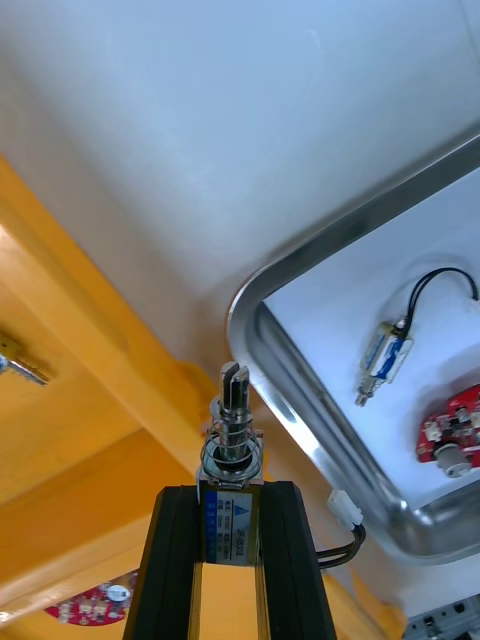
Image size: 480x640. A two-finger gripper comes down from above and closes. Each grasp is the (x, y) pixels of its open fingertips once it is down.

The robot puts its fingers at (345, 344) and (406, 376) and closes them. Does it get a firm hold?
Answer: Yes

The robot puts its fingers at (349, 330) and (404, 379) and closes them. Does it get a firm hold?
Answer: Yes

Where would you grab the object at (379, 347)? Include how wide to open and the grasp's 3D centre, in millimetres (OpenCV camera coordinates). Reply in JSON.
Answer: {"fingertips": [[350, 342], [413, 373]], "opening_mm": 46, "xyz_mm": [88, 28, 226]}

